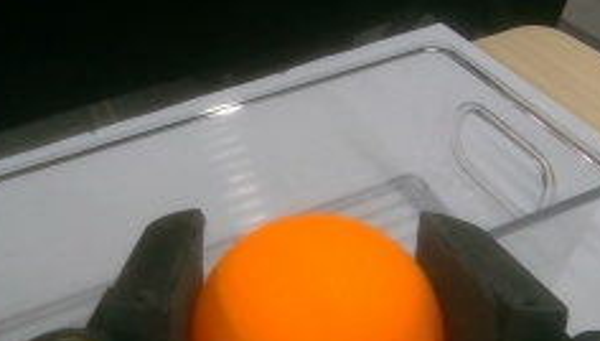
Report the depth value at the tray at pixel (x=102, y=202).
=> 21.0 cm from the camera.
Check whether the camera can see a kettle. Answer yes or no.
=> no
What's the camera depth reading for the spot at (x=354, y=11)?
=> Roughly 131.1 cm.
